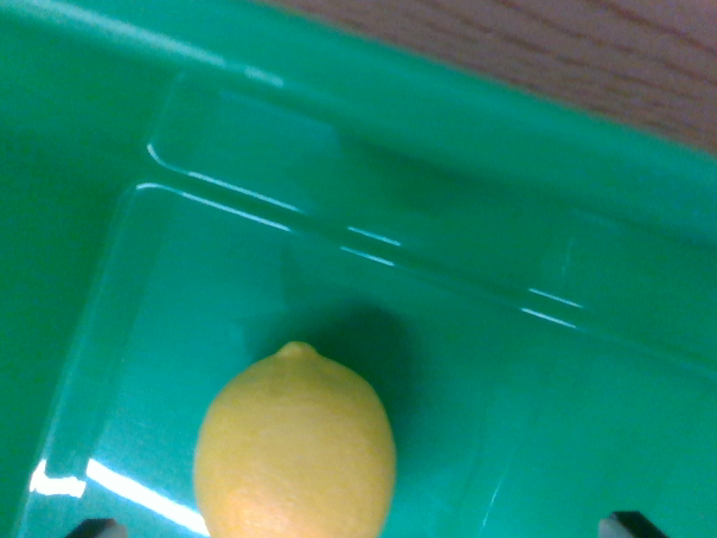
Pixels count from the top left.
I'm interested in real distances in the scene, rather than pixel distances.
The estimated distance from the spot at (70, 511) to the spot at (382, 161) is 15 centimetres.
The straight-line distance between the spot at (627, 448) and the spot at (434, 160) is 11 centimetres.
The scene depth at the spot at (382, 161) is 22 centimetres.
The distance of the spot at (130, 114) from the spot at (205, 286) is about 5 centimetres.
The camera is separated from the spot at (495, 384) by 22 centimetres.
